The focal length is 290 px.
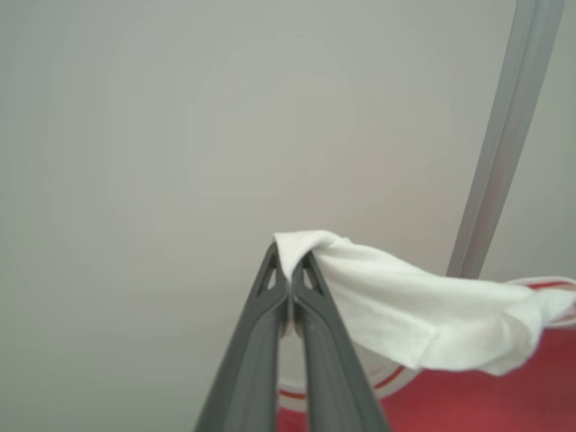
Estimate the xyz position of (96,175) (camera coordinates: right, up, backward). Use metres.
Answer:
(-0.190, 0.040, -0.296)

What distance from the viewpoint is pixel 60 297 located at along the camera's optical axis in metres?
0.333

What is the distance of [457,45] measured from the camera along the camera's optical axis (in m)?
0.338

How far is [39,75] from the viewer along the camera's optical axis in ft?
0.834

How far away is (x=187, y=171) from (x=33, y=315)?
0.818 ft

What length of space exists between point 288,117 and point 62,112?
0.699 ft

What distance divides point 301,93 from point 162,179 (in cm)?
17.2

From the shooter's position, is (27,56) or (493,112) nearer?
(27,56)

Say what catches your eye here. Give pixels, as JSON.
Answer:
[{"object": "garment", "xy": [421, 324]}]

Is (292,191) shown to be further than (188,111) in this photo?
Yes

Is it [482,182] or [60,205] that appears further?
[482,182]

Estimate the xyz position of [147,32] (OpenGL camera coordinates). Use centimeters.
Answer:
(-12.4, 16.1, -26.3)

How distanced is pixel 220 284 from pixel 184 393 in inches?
7.84

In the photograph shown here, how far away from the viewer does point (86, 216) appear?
12.12 inches

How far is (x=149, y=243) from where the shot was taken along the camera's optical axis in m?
0.335

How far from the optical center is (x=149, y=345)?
15.16 inches

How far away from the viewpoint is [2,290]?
1.027 feet

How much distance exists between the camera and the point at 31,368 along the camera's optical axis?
1.165 feet
